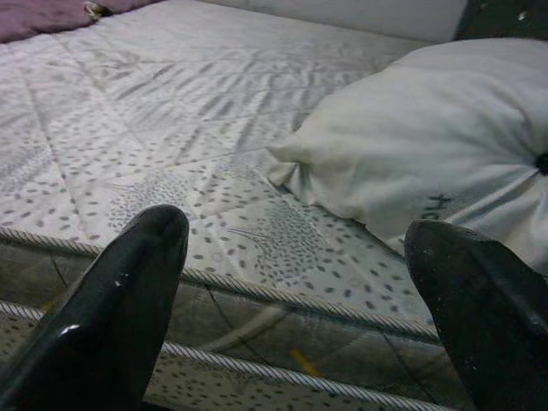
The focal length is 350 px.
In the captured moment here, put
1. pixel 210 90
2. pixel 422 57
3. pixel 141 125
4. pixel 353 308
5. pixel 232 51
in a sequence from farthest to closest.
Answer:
pixel 232 51
pixel 210 90
pixel 141 125
pixel 422 57
pixel 353 308

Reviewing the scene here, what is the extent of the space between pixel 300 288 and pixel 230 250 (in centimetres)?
7.4

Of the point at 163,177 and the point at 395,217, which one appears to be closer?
the point at 395,217

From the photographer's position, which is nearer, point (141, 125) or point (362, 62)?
point (141, 125)

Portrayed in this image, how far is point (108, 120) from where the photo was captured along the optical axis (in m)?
0.487

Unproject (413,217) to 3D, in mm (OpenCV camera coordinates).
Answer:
(120, 11, 302)

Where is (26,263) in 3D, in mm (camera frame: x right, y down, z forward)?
(-214, 50, 295)

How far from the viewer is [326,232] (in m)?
0.362

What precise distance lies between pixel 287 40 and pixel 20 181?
88.7cm

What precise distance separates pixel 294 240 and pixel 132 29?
2.768ft

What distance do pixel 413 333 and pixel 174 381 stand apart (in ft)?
0.758

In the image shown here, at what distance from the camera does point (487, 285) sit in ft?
0.219

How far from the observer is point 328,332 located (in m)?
0.283

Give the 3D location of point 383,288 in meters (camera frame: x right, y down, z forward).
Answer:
(0.097, 0.076, 0.312)

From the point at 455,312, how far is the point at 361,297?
232 mm

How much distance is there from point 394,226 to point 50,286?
1.027 feet

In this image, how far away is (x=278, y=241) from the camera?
1.112 feet

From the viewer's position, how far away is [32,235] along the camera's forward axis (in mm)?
300

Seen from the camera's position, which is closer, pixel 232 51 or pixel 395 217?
pixel 395 217

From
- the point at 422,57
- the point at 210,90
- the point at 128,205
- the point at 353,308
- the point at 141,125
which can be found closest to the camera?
the point at 353,308

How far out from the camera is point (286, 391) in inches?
12.36

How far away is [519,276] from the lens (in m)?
0.066

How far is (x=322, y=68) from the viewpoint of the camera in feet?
2.819
